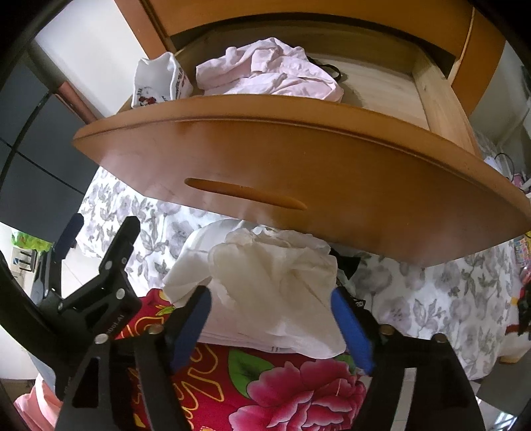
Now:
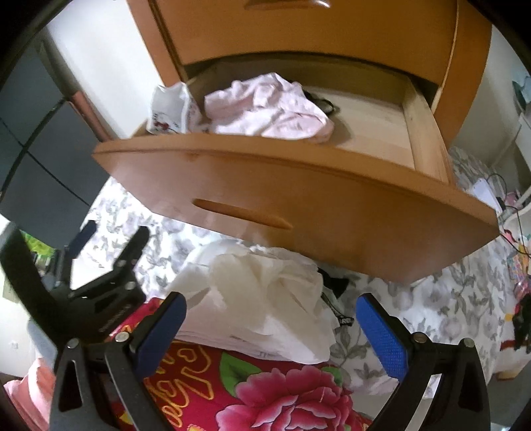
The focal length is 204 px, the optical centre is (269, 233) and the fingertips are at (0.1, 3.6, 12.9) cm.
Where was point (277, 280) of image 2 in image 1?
[289, 271]
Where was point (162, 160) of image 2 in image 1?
[151, 135]
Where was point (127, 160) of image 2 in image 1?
[113, 140]
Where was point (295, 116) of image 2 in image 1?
[300, 81]
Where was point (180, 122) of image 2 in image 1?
[168, 95]
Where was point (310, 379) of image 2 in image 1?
[325, 371]
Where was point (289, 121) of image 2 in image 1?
[293, 86]
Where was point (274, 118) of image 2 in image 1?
[276, 83]
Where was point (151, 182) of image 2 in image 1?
[140, 163]
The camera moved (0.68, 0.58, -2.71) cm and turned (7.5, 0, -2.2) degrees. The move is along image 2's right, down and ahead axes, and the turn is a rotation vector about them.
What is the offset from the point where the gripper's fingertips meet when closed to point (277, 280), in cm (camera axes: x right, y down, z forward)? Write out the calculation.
In image 1: (289, 271)
Lens distortion: small
Corrected for the turn = (289, 271) rotated by (-7.5, 0, 2.2) degrees = (288, 300)
Disparity in y = 300 - 280 = 20 px
Pixels from centre = 300 - 233 = 67 px
Depth = (focal length * move down - pixels from centre * move ahead) / disparity = (204 * 0.58 - 67 * (-2.71)) / 20 = (118.32 - (-181.57)) / 20 = 299.89 / 20 = 15.0 cm
Right of the camera = (x - centre x) * depth / focal length = (277 - 269) * 15.0 / 204 = 0.6 cm
Down from the camera = (y - centre y) * depth / focal length = (280 - 233) * 15.0 / 204 = 3.5 cm
Offset = (right, down, depth) - fingertips = (0.6, 3.5, 15.0) - (0.1, 3.6, 12.9) = (0.5, -0.1, 2.1) cm
Between the fingers? no
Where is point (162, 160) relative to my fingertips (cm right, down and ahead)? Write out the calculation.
In image 1: (151, 135)
Lens distortion: too large to triangulate
Depth by eye: about 13.3 cm
Right of the camera: about -8.1 cm
Down from the camera: about -5.5 cm
Offset = (right, down, depth) - fingertips = (-8.1, -5.5, 13.3) - (0.1, 3.6, 12.9) = (-8.2, -9.1, 0.4) cm
Between the fingers? no
